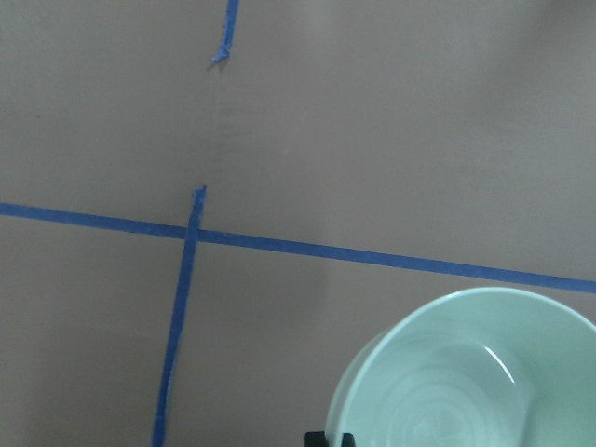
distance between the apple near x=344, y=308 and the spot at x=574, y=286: no apple in this image
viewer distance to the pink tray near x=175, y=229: not in view
